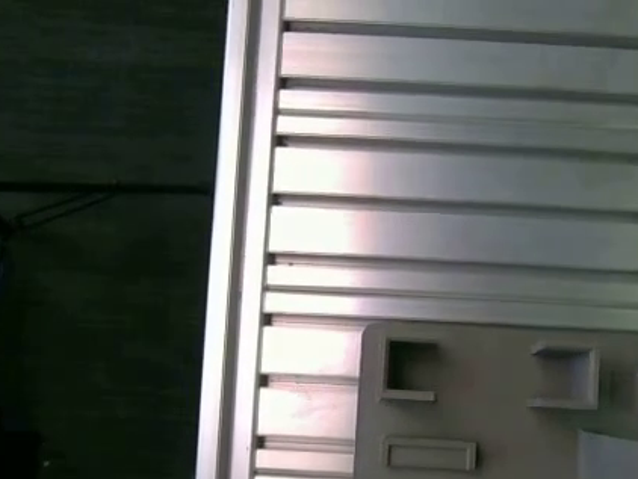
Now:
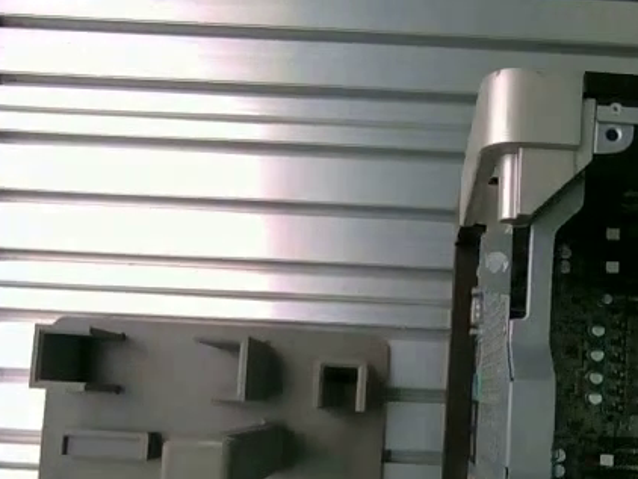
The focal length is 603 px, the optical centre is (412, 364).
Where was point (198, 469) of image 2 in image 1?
out of view
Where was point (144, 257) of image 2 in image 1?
[450, 263]
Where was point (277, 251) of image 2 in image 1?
[584, 259]
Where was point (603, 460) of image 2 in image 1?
out of view
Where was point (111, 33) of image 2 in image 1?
[408, 38]
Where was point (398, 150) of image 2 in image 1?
out of view
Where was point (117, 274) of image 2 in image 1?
[422, 280]
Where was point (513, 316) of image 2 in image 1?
out of view
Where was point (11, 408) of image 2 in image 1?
[317, 416]
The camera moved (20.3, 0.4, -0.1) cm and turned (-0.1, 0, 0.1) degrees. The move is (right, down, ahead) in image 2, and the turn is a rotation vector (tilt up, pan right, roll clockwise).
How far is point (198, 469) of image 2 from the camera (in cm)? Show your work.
Match in image 1: out of view, so can't triangulate
Depth: about 24.2 cm
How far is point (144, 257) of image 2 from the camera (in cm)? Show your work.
Match in image 1: (450, 263)
Lens distortion: small
Corrected for the turn = (450, 263) rotated by (0.1, 0, -0.1) degrees = (450, 262)
Disparity in x = 450 - 144 = 306 px
Pixels from centre = 450 - 412 = 38 px
Depth = (focal length * move right - pixels from centre * move ahead) / disparity = (603 * 20.3 - 38 * (-0.1)) / 306 = (12240.9 - (-3.8)) / 306 = 12244.7 / 306 = 40.0 cm
